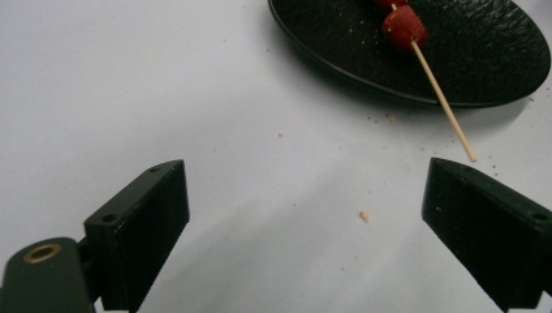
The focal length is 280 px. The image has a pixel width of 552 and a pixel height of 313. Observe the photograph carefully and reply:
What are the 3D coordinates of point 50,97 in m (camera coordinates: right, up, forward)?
(-0.130, 0.034, 0.161)

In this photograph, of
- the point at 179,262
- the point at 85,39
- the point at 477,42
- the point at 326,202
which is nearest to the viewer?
the point at 179,262

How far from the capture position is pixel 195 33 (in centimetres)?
20.6

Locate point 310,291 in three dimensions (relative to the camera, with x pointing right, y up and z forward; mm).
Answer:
(14, -56, 116)

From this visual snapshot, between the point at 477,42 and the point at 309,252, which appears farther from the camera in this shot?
the point at 477,42

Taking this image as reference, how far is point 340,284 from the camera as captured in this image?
119mm

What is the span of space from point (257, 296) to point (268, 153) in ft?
0.23

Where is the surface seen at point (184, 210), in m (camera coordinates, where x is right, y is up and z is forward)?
(-0.029, -0.017, 0.089)

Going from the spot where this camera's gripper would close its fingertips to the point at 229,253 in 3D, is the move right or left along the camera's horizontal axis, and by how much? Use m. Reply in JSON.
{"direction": "left", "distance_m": 0.030}

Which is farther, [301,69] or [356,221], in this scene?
[301,69]

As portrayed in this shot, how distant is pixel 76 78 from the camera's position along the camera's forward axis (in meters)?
0.17

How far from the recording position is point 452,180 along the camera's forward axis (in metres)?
0.08

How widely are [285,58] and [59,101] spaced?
5.58 inches

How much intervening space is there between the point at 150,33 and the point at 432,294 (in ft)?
0.76

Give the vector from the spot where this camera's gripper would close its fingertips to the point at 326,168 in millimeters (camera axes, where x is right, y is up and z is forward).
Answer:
(17, 1, 37)

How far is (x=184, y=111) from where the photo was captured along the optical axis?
164 mm

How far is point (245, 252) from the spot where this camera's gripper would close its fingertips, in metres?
0.04

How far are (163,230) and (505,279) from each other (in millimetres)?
85

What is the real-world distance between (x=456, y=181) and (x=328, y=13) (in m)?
0.18

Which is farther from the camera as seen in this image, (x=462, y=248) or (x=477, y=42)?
(x=477, y=42)

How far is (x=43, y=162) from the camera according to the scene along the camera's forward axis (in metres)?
0.14

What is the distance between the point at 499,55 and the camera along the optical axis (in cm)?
20.4

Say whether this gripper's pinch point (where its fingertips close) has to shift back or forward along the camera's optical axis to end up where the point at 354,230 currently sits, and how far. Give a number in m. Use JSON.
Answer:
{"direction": "forward", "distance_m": 0.020}

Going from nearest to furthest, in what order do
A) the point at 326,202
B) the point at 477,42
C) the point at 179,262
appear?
the point at 179,262
the point at 326,202
the point at 477,42

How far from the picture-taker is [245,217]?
0.13 m

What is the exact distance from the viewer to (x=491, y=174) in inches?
6.30

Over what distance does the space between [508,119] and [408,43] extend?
85mm
